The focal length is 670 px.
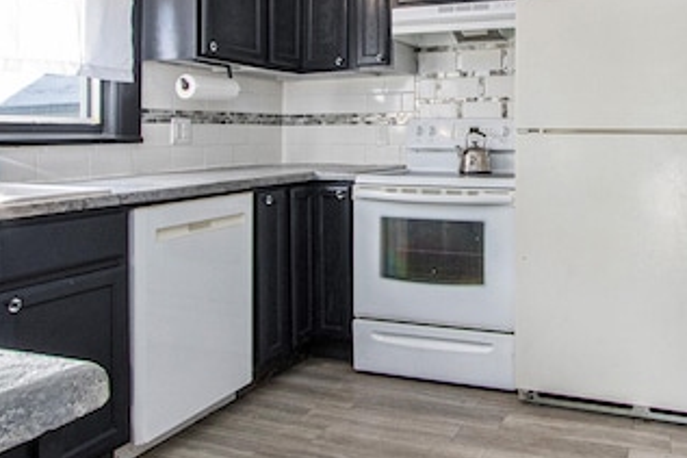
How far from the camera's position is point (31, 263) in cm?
212

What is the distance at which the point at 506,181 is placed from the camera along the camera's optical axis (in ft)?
9.16

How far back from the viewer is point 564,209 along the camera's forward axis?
2.57 meters

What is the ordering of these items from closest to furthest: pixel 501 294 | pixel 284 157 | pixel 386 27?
1. pixel 501 294
2. pixel 386 27
3. pixel 284 157

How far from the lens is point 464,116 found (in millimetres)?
3487

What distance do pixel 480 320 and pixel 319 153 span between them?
153 cm

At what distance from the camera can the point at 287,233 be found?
3.16 meters

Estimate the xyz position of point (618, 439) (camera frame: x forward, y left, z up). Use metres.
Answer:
(2.41, -1.01, -0.77)

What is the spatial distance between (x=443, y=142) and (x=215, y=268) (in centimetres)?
132

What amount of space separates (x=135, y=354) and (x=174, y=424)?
335 mm

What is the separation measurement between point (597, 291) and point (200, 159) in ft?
6.56

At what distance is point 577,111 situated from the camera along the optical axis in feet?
8.15

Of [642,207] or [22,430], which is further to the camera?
[642,207]

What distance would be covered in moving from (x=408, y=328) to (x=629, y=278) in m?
1.03

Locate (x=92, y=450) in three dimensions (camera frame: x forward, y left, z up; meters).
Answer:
(2.34, 0.73, -0.65)

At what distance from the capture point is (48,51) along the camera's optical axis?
2728mm

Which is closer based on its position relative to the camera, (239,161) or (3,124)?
(3,124)

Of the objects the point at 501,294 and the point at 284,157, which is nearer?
the point at 501,294

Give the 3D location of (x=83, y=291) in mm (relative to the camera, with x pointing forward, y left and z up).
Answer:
(2265, 755, -173)

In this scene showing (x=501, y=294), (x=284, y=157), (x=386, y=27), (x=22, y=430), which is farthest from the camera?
(x=284, y=157)

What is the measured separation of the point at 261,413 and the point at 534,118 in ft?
5.23

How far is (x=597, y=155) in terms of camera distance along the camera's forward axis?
8.08ft

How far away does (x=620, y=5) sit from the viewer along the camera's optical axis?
233 cm
